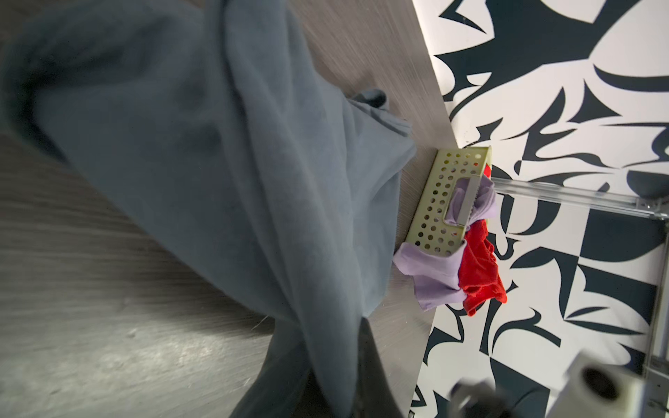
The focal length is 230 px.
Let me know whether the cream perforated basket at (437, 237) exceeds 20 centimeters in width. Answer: no
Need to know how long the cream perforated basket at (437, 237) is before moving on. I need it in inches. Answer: 7.5 inches
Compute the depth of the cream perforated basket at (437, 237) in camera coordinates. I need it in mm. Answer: 361 millimeters
